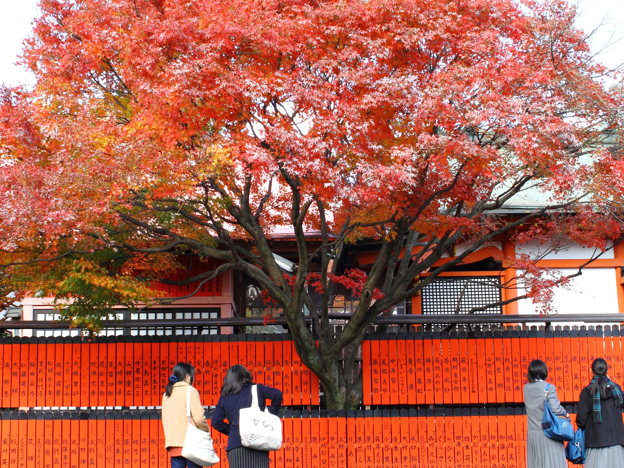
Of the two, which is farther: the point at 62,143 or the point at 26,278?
the point at 26,278

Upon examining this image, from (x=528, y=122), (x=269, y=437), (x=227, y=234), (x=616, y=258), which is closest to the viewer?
(x=269, y=437)

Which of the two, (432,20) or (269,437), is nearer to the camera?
(269,437)

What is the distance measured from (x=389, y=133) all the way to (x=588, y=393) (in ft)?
14.1

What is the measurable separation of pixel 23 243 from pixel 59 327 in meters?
2.03

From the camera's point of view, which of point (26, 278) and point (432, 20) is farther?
point (26, 278)

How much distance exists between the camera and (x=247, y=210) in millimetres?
8742

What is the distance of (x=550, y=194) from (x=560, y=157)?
5.66m

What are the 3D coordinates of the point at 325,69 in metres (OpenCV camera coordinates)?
(0.19, -2.32, 7.76)

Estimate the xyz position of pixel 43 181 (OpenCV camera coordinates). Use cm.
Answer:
(-374, -74, 770)

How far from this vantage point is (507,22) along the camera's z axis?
29.2 ft

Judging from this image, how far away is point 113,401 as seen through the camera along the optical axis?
9930 mm

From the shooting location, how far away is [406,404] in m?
10.0

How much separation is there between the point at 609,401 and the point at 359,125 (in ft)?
14.8

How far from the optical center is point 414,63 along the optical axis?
8.52 meters

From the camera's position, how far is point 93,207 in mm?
7340

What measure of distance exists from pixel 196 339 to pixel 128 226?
238 cm

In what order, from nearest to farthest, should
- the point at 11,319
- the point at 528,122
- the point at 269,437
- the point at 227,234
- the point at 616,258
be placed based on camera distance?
1. the point at 269,437
2. the point at 528,122
3. the point at 227,234
4. the point at 616,258
5. the point at 11,319

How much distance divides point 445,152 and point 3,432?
8.85 metres

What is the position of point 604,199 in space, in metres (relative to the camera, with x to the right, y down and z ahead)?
(4.59, -0.54, 8.64)

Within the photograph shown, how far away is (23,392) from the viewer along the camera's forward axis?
1000 cm

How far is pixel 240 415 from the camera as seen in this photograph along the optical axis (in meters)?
5.25

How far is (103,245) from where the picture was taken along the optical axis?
8.85 meters
